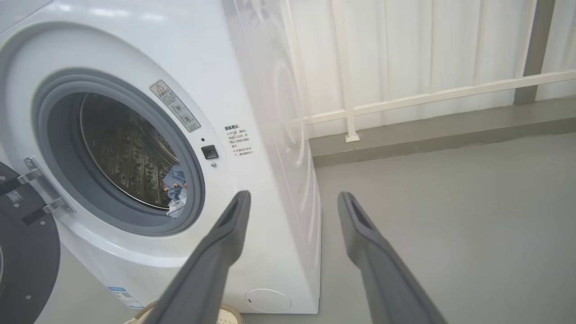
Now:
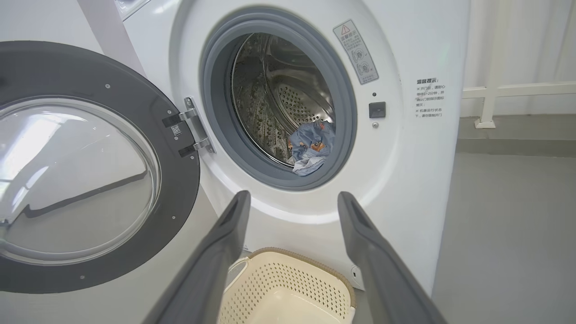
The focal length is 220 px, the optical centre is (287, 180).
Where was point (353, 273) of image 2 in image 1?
[248, 300]
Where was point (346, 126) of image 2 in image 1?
[190, 168]
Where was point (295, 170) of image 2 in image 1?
[168, 213]
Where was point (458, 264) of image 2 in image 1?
[342, 261]
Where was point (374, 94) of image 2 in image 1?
[203, 139]
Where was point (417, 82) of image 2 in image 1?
[225, 128]
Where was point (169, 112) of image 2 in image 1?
[2, 178]
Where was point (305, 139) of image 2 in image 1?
[178, 179]
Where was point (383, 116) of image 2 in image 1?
[217, 156]
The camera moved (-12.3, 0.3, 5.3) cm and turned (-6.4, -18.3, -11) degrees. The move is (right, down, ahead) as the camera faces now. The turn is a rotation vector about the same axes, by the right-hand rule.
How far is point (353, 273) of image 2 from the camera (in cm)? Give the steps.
Match in image 1: (248, 300)
Lens distortion: small
Without the rotation = (248, 300) rotated by (6.4, 18.3, 11) degrees = (300, 266)
Disparity in x = 300 - 353 = -53 px
Pixels from centre = 300 - 287 = 13 px
Depth = (focal length · move right - pixels from centre · move ahead) / disparity = (220 · (-12.3) - 13 · 5.3) / (-53) = (-2706 - 68.9) / (-53) = -2774.9 / (-53) = 52.4 cm
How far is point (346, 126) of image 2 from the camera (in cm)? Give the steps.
Match in image 1: (190, 168)
Lens distortion: small
Without the rotation = (190, 168) rotated by (6.4, 18.3, 11) degrees = (271, 134)
Disparity in x = 271 - 346 = -75 px
Pixels from centre = 271 - 287 = -16 px
Depth = (focal length · move right - pixels from centre · move ahead) / disparity = (220 · (-12.3) - (-16) · 5.3) / (-75) = (-2706 - (-84.8)) / (-75) = -2621.2 / (-75) = 34.9 cm
